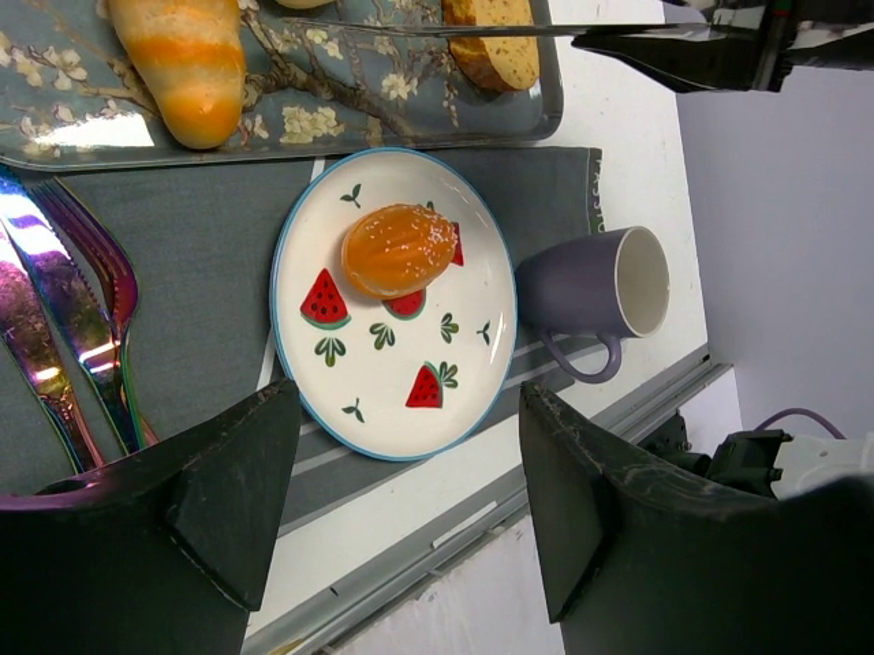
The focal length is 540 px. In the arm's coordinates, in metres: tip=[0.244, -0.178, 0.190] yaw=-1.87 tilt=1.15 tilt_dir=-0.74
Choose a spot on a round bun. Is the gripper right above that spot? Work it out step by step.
Round bun: pixel (399, 246)
Where the gripper would land: (189, 385)
Error right in the picture: about 0.101 m
Error up in the picture: about 0.081 m
Picture right, in the arm's axes = (cos(yaw), sin(yaw)) = (cos(-1.87), sin(-1.87)) = (-0.295, -0.956)
Picture up, in the arm's axes = (-sin(yaw), cos(yaw)) = (0.956, -0.295)
Move = error right * picture right + error up * picture up = 0.101 * (-0.295, -0.956) + 0.081 * (0.956, -0.295) = (0.048, -0.120) m
New position = tip + move = (0.244, -0.178) + (0.048, -0.120) = (0.292, -0.298) m
Distance to move = sqrt(0.048^2 + (-0.120)^2) = 0.129 m
Lined up (within 0.02 m)? 0.129 >= 0.02, so no
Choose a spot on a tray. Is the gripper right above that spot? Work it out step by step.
Tray: pixel (77, 108)
Where the gripper would land: (189, 385)
Error right in the picture: about -0.058 m
Error up in the picture: about 0.130 m
Picture right, in the arm's axes = (cos(yaw), sin(yaw)) = (cos(-1.87), sin(-1.87)) = (-0.295, -0.956)
Picture up, in the arm's axes = (-sin(yaw), cos(yaw)) = (0.956, -0.295)
Move = error right * picture right + error up * picture up = -0.058 * (-0.295, -0.956) + 0.130 * (0.956, -0.295) = (0.141, 0.017) m
New position = tip + move = (0.244, -0.178) + (0.141, 0.017) = (0.385, -0.161) m
Distance to move = sqrt(0.141^2 + 0.017^2) = 0.142 m
Lined up (within 0.02 m)? 0.142 >= 0.02, so no
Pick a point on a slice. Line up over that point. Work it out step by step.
Slice: pixel (322, 307)
Where the gripper would land: (189, 385)
Error right in the picture: about 0.074 m
Error up in the picture: about 0.047 m
Picture right, in the arm's axes = (cos(yaw), sin(yaw)) = (cos(-1.87), sin(-1.87)) = (-0.295, -0.956)
Picture up, in the arm's axes = (-sin(yaw), cos(yaw)) = (0.956, -0.295)
Move = error right * picture right + error up * picture up = 0.074 * (-0.295, -0.956) + 0.047 * (0.956, -0.295) = (0.023, -0.085) m
New position = tip + move = (0.244, -0.178) + (0.023, -0.085) = (0.267, -0.263) m
Distance to move = sqrt(0.023^2 + (-0.085)^2) = 0.088 m
Lined up before the move (within 0.02 m)? 0.088 >= 0.02, so no
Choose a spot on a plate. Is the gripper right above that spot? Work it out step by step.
Plate: pixel (402, 381)
Where the gripper would land: (189, 385)
Error right in the picture: about 0.138 m
Error up in the picture: about 0.002 m
Picture right, in the arm's axes = (cos(yaw), sin(yaw)) = (cos(-1.87), sin(-1.87)) = (-0.295, -0.956)
Picture up, in the arm's axes = (-sin(yaw), cos(yaw)) = (0.956, -0.295)
Move = error right * picture right + error up * picture up = 0.138 * (-0.295, -0.956) + 0.002 * (0.956, -0.295) = (-0.039, -0.133) m
New position = tip + move = (0.244, -0.178) + (-0.039, -0.133) = (0.205, -0.311) m
Distance to move = sqrt((-0.039)^2 + (-0.133)^2) = 0.139 m
Lined up (within 0.02 m)? 0.139 >= 0.02, so no
